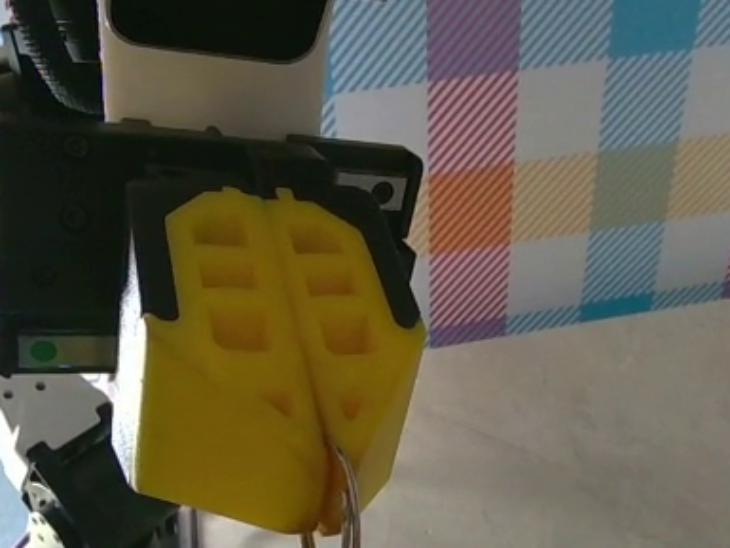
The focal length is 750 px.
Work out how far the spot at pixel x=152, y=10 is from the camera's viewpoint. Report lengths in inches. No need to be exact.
6 inches

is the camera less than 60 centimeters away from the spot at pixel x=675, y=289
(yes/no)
no

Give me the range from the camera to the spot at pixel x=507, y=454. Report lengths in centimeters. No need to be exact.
61 centimeters

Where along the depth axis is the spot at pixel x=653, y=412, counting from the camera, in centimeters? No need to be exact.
65 centimeters

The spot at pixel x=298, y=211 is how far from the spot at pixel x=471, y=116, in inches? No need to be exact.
24 inches

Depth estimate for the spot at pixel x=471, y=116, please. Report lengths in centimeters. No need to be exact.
72 centimeters

